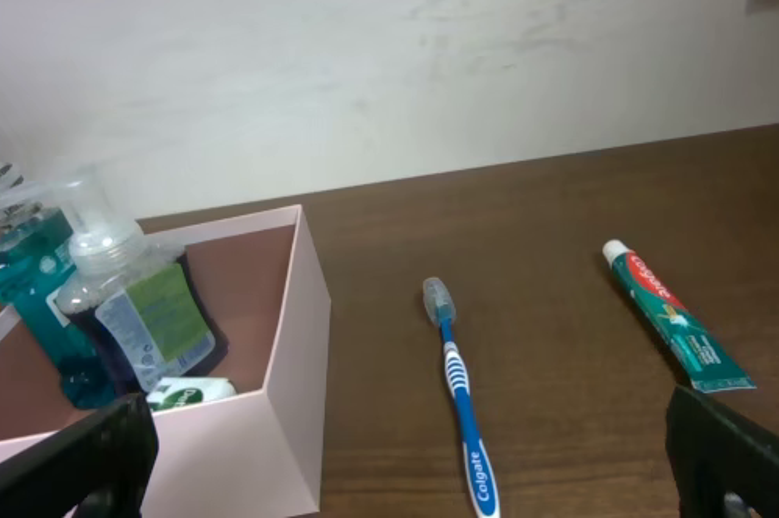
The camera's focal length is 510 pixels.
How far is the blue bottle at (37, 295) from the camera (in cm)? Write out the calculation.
Actual size ≈ 16.2 cm
Endpoints: (1, 164), (65, 397)
Apparent size = √((65 - 1)² + (397 - 164)²) = 242 px
Depth = focal length · actual size / apparent size = 510 · 16.2 / 242 = 34.1 cm
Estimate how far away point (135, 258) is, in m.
0.32
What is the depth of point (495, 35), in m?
0.53
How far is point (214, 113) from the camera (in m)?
0.60
